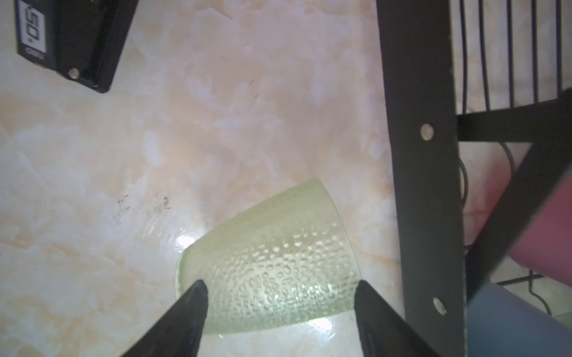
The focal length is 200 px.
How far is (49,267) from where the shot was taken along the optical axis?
0.163m

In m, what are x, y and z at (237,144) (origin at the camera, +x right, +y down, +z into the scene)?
(-0.032, -0.025, 0.158)

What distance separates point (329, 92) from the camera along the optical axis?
15.6cm

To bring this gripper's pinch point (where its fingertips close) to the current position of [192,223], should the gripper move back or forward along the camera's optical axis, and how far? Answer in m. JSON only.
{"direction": "forward", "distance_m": 0.070}

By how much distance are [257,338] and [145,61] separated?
0.764 ft

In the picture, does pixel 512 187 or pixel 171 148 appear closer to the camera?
pixel 512 187

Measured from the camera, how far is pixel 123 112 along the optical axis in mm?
151

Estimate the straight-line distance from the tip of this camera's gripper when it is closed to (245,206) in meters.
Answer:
0.081

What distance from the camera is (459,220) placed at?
96 millimetres

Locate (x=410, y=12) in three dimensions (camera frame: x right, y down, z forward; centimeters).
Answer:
(6.9, -8.1, 10.3)

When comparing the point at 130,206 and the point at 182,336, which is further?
the point at 130,206

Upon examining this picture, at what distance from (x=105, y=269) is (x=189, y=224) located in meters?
0.079

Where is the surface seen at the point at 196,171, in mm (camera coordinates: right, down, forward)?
(-65, -5, 159)

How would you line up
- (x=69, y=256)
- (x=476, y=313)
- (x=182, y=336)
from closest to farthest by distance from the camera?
(x=182, y=336) → (x=476, y=313) → (x=69, y=256)

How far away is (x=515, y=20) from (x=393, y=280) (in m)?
0.212

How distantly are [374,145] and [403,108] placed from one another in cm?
4.5

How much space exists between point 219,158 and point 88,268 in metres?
0.139

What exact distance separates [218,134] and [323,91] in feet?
0.286

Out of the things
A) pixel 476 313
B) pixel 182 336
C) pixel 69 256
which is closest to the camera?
pixel 182 336

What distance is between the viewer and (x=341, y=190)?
0.546 feet

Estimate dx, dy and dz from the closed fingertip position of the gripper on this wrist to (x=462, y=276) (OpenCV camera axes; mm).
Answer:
(93, -5, 5)

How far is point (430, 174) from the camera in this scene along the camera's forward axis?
110 mm

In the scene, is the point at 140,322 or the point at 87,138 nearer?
the point at 87,138

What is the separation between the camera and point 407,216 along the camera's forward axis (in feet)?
0.445

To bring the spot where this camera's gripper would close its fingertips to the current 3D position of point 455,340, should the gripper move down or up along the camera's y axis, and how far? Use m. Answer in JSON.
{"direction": "down", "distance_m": 0.032}

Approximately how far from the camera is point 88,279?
166 mm

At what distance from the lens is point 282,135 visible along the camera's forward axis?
0.159 meters
